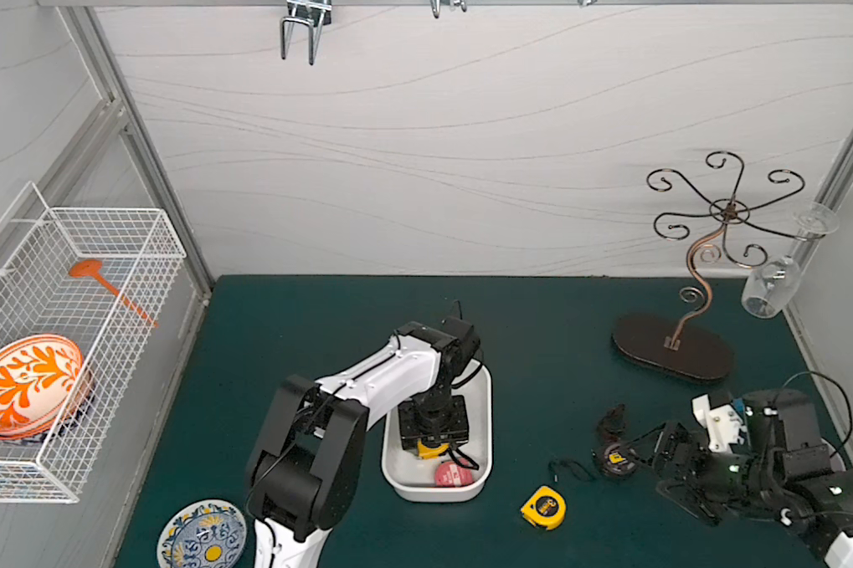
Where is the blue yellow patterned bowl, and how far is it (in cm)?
(207, 537), 88.4 cm
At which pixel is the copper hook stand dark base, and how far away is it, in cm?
(686, 343), 111.0 cm
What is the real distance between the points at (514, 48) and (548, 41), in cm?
5.1
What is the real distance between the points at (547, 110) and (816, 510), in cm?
71.0
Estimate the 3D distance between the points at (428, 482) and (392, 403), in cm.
31.8
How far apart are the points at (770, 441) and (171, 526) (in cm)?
77.5
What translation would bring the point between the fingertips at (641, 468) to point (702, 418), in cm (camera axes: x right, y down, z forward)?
6.7, -6.8, -3.1
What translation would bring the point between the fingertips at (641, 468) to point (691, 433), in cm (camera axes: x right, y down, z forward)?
3.4, -5.7, -8.2
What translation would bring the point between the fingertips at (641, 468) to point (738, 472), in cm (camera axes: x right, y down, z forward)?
7.0, -2.3, -12.7
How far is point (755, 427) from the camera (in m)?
0.63
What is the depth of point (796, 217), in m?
0.85
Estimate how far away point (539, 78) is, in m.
0.94
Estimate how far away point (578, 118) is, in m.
1.00
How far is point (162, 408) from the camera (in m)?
1.09
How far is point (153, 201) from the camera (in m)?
1.07
